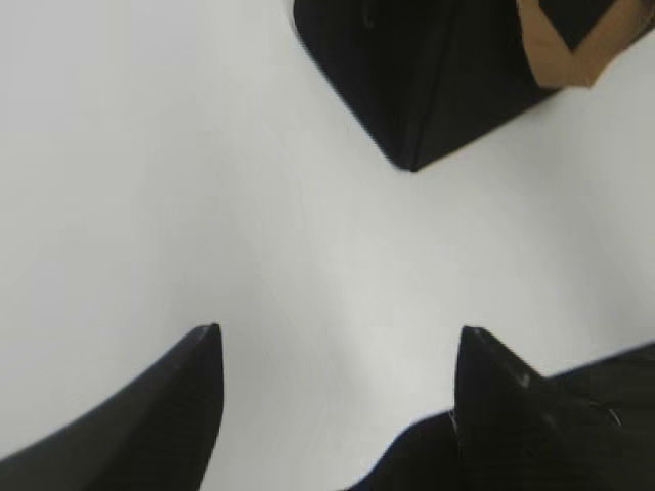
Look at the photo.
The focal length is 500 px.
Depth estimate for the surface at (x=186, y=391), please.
Maybe 4 in.
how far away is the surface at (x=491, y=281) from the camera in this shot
13 in.
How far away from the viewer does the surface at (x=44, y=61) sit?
Around 14 in.
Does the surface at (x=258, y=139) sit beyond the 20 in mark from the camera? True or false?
False
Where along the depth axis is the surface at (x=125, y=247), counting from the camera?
I'd say 13 in.
